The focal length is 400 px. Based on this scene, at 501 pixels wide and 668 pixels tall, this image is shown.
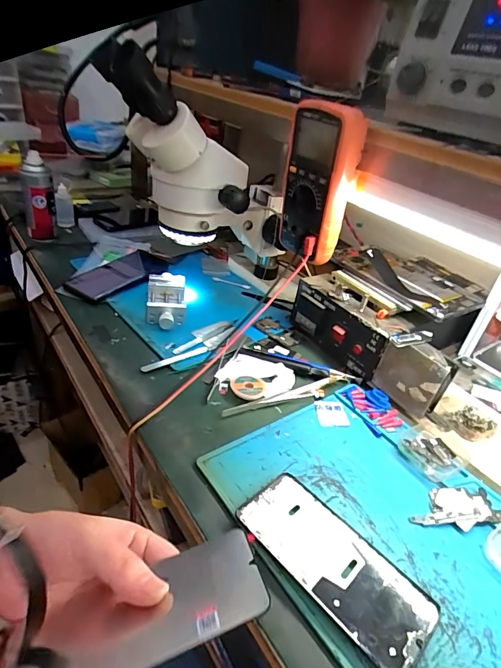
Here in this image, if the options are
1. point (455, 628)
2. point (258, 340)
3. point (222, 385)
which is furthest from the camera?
point (258, 340)

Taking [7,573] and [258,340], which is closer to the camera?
[7,573]

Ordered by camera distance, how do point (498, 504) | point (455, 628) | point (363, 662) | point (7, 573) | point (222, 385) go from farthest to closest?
point (222, 385)
point (498, 504)
point (455, 628)
point (363, 662)
point (7, 573)

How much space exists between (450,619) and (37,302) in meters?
0.828

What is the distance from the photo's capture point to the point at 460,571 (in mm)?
346

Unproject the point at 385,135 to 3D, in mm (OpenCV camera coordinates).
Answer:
(151, -223, 446)

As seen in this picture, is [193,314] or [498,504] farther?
[193,314]

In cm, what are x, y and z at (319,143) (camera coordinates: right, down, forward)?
(9.0, -25.0, 52.4)

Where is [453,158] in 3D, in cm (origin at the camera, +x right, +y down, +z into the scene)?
(19.9, -17.2, 39.1)

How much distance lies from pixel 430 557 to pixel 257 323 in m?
0.370

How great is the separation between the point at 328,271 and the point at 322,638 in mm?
453

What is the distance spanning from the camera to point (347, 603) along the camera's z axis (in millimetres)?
304

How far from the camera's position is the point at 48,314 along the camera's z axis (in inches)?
31.95

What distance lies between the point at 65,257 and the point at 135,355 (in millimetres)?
316

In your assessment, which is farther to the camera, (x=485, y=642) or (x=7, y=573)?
(x=485, y=642)

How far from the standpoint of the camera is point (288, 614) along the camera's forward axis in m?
0.296

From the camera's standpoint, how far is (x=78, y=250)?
73.6 cm

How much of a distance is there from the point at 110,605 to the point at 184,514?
10.8cm

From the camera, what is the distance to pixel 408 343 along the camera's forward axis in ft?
1.553

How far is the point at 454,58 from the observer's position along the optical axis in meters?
0.381

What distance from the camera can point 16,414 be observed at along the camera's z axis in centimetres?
123.5

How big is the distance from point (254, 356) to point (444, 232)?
0.910 feet

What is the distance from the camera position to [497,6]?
1.123 feet
